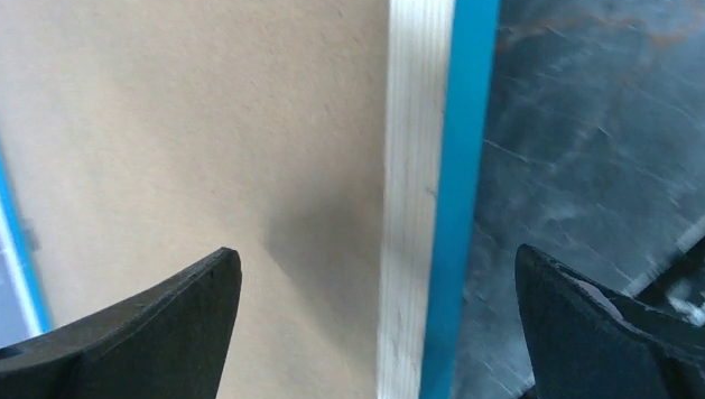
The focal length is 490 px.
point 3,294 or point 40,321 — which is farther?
point 3,294

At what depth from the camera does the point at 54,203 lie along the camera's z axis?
12.00 inches

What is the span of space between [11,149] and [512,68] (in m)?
0.32

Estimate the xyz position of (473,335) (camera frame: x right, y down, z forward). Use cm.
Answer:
(4.4, 5.0, 17.4)

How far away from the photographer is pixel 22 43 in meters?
0.27

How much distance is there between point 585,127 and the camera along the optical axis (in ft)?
0.46

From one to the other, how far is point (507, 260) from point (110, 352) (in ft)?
0.40

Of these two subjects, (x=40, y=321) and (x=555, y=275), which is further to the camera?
(x=40, y=321)

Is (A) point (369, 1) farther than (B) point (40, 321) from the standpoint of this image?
No

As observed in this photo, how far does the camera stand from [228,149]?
0.620 feet

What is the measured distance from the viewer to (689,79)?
0.402ft

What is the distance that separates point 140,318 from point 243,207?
0.10 m

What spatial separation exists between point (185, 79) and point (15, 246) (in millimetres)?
250

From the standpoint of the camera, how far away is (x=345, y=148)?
153 mm

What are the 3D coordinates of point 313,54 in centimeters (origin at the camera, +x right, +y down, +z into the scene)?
(-1.2, -4.5, 15.0)

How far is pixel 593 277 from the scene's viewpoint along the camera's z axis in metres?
0.14

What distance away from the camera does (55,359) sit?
0.07 metres
